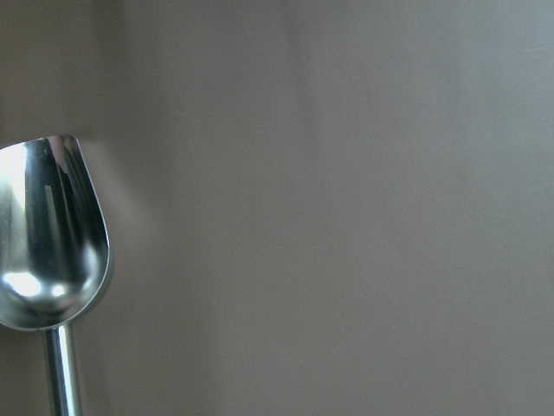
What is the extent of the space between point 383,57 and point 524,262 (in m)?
0.202

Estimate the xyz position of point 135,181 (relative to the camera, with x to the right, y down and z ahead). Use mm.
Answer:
(-115, -20, 322)

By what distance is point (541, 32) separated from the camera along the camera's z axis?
1.072 ft

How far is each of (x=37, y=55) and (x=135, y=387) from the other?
279 mm

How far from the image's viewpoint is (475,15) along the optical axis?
12.84 inches

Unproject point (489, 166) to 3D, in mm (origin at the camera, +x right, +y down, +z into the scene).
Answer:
(172, -32, 326)

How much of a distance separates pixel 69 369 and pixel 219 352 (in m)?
0.108

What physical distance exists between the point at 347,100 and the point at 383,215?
9.7 cm

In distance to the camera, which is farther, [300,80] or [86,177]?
[300,80]

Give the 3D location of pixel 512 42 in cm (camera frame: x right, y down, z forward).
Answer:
(19.1, -13.4, 32.6)

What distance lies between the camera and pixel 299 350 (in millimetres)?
323

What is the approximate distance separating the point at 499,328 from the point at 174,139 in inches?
11.99

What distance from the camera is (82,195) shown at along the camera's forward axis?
30.3cm

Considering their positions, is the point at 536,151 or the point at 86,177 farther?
the point at 536,151

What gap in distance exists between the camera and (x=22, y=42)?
321 millimetres

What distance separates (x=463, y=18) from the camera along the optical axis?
0.326m

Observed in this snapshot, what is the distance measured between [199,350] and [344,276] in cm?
13.1

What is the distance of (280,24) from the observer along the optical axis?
12.76 inches

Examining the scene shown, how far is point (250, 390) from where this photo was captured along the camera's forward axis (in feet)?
1.058

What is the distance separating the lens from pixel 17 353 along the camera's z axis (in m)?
0.320
